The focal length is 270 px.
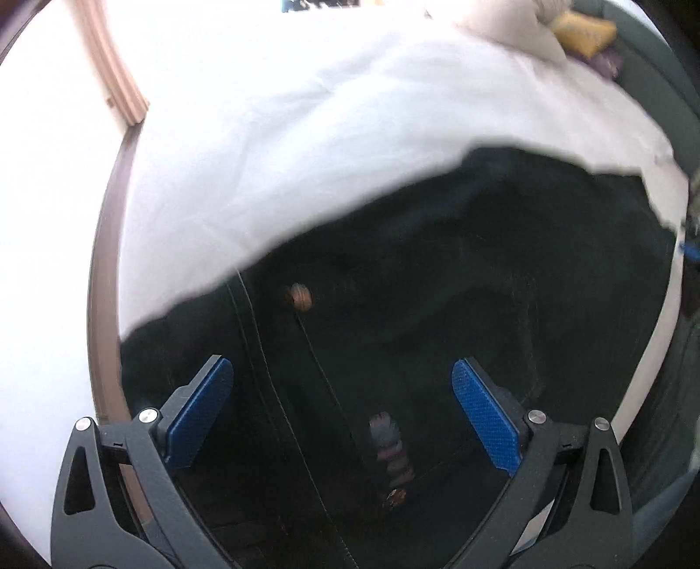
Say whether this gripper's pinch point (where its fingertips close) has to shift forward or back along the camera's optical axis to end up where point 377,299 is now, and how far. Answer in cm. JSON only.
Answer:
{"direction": "forward", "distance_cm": 7.6}

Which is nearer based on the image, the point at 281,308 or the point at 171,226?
the point at 281,308

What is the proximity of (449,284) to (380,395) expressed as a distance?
0.350ft

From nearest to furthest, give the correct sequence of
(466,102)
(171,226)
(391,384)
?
1. (391,384)
2. (171,226)
3. (466,102)

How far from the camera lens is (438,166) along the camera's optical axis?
0.296 metres

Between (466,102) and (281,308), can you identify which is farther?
(466,102)

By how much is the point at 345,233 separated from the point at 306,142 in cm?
17.7

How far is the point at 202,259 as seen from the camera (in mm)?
244

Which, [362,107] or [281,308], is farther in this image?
[362,107]

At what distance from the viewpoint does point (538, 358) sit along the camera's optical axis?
18.5cm

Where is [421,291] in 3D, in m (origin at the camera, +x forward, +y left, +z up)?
(0.212, -0.061, -0.005)

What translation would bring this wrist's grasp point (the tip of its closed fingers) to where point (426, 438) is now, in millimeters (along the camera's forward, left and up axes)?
(29, -56, -71)

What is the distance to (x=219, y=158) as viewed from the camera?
31.1 centimetres

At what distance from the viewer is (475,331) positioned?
0.198 m

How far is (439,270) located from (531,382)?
0.129m

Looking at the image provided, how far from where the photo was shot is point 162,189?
11.48 inches

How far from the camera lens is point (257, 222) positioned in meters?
0.261

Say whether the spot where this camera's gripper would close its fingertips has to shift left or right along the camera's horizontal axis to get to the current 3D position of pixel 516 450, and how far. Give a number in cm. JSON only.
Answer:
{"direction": "right", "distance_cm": 5.0}

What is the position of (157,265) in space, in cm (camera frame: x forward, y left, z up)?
(24.1, 20.2, 2.1)

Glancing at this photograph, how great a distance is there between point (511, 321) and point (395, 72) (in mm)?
540

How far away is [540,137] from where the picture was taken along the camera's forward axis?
35.6 centimetres

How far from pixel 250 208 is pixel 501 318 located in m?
0.267

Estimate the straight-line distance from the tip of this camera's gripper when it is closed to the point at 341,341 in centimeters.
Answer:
5.8

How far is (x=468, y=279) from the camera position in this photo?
0.713ft

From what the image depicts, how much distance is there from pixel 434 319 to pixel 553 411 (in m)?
0.144

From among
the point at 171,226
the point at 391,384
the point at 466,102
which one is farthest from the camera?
the point at 466,102

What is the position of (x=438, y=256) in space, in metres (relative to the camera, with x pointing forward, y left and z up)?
(0.227, -0.081, 0.025)
